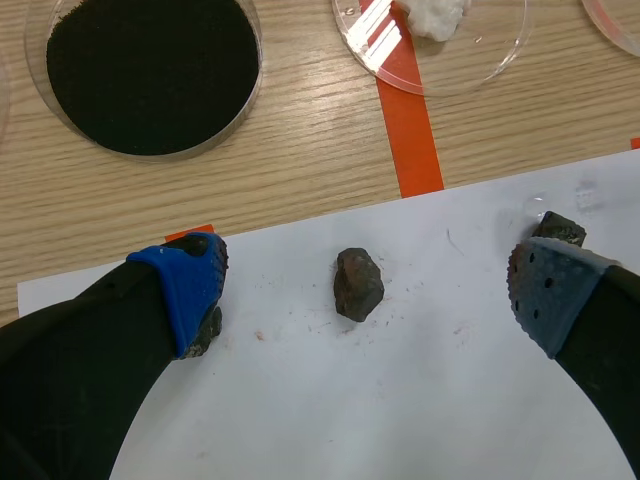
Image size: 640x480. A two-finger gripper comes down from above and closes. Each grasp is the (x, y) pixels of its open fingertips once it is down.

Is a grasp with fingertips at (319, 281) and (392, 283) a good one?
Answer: Yes

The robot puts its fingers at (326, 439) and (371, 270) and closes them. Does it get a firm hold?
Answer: No

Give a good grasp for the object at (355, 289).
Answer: [[309, 281], [401, 282]]

